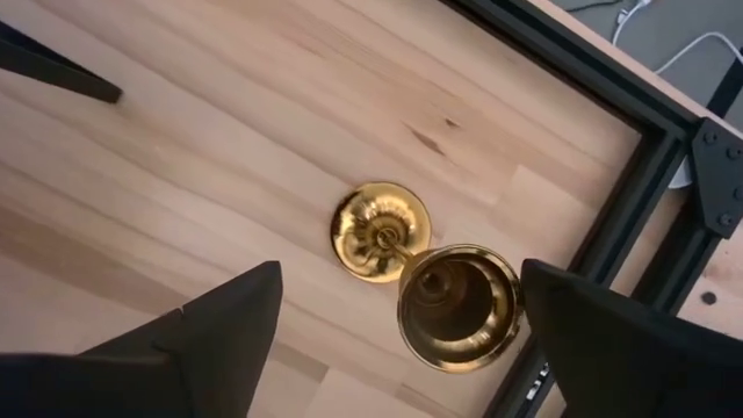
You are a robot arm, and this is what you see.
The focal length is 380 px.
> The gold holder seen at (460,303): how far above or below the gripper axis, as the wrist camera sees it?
down by 0.6 cm
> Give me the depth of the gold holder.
around 10.6 cm
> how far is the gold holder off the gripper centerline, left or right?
right by 1.5 cm
